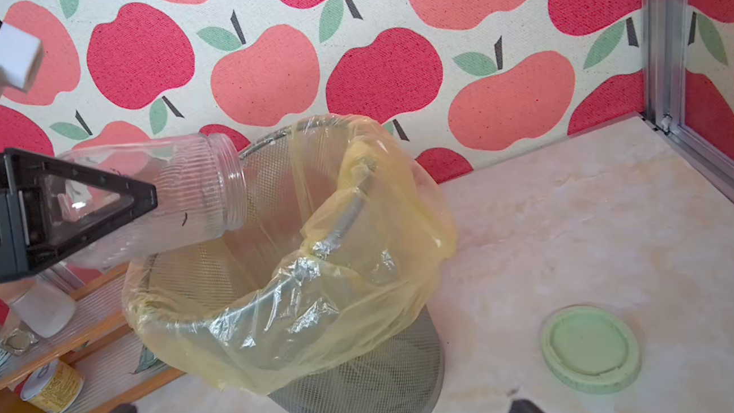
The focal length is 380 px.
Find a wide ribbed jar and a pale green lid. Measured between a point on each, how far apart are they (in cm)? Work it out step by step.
Wide ribbed jar: at (196, 191), depth: about 26.0 cm
Pale green lid: at (591, 350), depth: about 37.0 cm
Offset across the image: about 37.7 cm
Depth offset = 37.0 - 26.0 = 11.0 cm
Total distance = sqrt(offset across the image^2 + depth offset^2) = sqrt(37.7^2 + 11.0^2) = 39.3 cm
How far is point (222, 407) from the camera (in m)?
0.54
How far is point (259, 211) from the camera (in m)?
0.45
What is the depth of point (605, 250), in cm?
43.8
